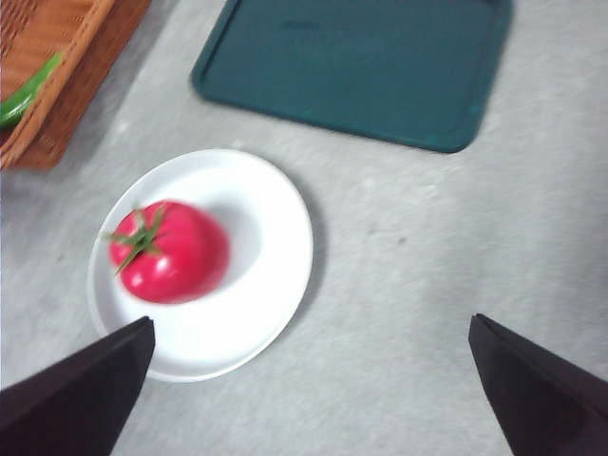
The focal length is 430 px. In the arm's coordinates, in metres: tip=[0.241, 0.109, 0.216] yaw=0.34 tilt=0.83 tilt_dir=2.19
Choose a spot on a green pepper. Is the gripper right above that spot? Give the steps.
Green pepper: pixel (13, 106)
Spot straight below the gripper: (389, 380)
Offset right in the picture ≈ -0.325 m
Offset up in the picture ≈ 0.240 m
Picture right, in the arm's axes = (cos(yaw), sin(yaw)) = (cos(0.34), sin(0.34)) = (0.943, 0.333)
Picture up, in the arm's axes = (-sin(yaw), cos(yaw)) = (-0.333, 0.943)
Move = offset right × picture right + offset up × picture up = -0.325 × (0.943, 0.333) + 0.240 × (-0.333, 0.943) = (-0.386, 0.118) m
Target = tip + move = (0.241, 0.109) + (-0.386, 0.118) = (-0.145, 0.227) m
Length of the move = √((-0.386)² + 0.118²) = 0.404 m
Lined up (within 0.02 m)? 0.404 ≥ 0.02, so no
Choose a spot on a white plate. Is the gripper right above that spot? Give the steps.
White plate: pixel (210, 334)
Spot straight below the gripper: (389, 380)
Offset right in the picture ≈ -0.132 m
Offset up in the picture ≈ 0.033 m
Picture right, in the arm's axes = (cos(yaw), sin(yaw)) = (cos(0.34), sin(0.34)) = (0.943, 0.333)
Picture up, in the arm's axes = (-sin(yaw), cos(yaw)) = (-0.333, 0.943)
Move = offset right × picture right + offset up × picture up = -0.132 × (0.943, 0.333) + 0.033 × (-0.333, 0.943) = (-0.135, -0.013) m
Target = tip + move = (0.241, 0.109) + (-0.135, -0.013) = (0.106, 0.096) m
Length of the move = √((-0.135)² + (-0.013)²) = 0.136 m
Lined up (within 0.02 m)? 0.136 ≥ 0.02, so no
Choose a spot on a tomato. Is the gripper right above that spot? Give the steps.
Tomato: pixel (169, 249)
Spot straight below the gripper: (389, 380)
Offset right in the picture ≈ -0.132 m
Offset up in the picture ≈ 0.079 m
Picture right, in the arm's axes = (cos(yaw), sin(yaw)) = (cos(0.34), sin(0.34)) = (0.943, 0.333)
Picture up, in the arm's axes = (-sin(yaw), cos(yaw)) = (-0.333, 0.943)
Move = offset right × picture right + offset up × picture up = -0.132 × (0.943, 0.333) + 0.079 × (-0.333, 0.943) = (-0.151, 0.031) m
Target = tip + move = (0.241, 0.109) + (-0.151, 0.031) = (0.090, 0.140) m
Length of the move = √((-0.151)² + 0.031²) = 0.154 m
Lined up (within 0.02 m)? 0.154 ≥ 0.02, so no
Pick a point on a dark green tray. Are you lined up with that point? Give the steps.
Dark green tray: pixel (391, 70)
Spot straight below the gripper: (389, 380)
Offset right in the picture ≈ 0.020 m
Offset up in the picture ≈ 0.249 m
Picture right, in the arm's axes = (cos(yaw), sin(yaw)) = (cos(0.34), sin(0.34)) = (0.943, 0.333)
Picture up, in the arm's axes = (-sin(yaw), cos(yaw)) = (-0.333, 0.943)
Move = offset right × picture right + offset up × picture up = 0.020 × (0.943, 0.333) + 0.249 × (-0.333, 0.943) = (-0.064, 0.241) m
Target = tip + move = (0.241, 0.109) + (-0.064, 0.241) = (0.177, 0.350) m
Length of the move = √((-0.064)² + 0.241²) = 0.249 m
Lined up (within 0.02 m)? 0.249 ≥ 0.02, so no
